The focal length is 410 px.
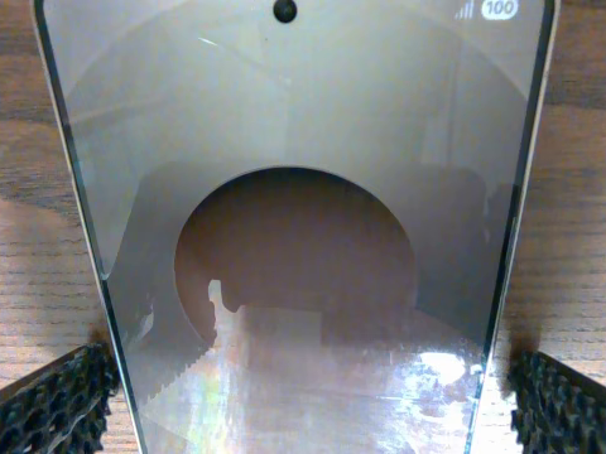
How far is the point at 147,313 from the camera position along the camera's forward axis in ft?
0.283

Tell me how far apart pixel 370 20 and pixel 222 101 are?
0.087ft

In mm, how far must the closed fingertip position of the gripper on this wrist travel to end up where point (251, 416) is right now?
19

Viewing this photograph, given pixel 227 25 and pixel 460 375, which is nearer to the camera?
pixel 227 25

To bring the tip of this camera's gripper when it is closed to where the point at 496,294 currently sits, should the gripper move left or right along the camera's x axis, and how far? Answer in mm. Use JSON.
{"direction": "right", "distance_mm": 36}

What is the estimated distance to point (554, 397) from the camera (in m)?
0.077

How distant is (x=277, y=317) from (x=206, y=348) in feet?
0.058

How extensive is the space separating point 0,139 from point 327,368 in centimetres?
7.9

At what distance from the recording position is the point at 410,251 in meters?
0.078

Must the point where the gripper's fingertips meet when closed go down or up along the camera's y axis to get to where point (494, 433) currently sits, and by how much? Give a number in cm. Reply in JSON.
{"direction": "down", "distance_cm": 1.8}

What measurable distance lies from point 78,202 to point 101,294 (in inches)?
0.73

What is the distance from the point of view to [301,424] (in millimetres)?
97

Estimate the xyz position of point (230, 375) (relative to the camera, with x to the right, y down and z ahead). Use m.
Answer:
(-0.016, 0.033, 0.093)

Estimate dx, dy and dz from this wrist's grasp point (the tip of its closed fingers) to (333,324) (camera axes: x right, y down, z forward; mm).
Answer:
(3, -13, -9)

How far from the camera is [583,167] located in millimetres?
73

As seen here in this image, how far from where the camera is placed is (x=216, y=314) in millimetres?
86

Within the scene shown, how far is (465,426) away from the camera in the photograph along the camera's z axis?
96 mm

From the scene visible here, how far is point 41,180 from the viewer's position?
0.269 feet

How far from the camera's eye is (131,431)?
107 mm

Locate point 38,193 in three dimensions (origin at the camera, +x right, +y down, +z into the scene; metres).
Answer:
(-0.052, -0.007, 0.083)

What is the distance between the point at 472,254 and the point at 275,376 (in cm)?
5.0

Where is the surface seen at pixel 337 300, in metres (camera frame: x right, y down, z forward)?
(0.007, 0.015, 0.083)

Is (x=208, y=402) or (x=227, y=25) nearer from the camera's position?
(x=227, y=25)
